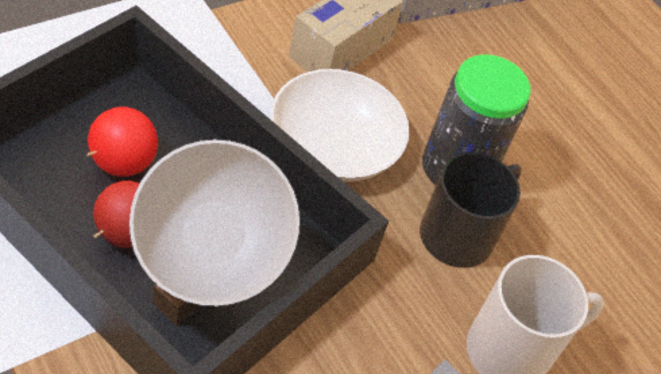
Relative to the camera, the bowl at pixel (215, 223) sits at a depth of 96.5cm.
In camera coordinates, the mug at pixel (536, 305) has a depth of 101.4cm.
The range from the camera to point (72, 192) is 103.8cm.
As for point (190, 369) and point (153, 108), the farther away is point (153, 108).
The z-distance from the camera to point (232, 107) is 105.9cm.
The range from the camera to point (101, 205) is 97.0cm.
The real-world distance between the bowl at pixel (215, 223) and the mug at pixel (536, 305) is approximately 33.4cm.
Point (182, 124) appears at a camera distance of 111.4cm.
